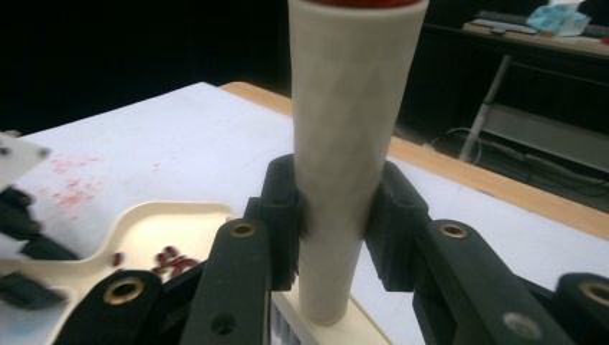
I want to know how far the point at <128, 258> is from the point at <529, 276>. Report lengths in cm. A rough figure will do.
Just about 37 centimetres.
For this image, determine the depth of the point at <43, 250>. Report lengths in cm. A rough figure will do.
Close to 24 centimetres.
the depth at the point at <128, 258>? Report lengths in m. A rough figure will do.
That's 0.27 metres.
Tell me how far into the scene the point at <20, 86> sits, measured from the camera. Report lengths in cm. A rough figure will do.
It's 84 centimetres away.
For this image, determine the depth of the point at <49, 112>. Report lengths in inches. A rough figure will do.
36 inches from the camera.
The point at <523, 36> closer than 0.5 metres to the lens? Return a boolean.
False
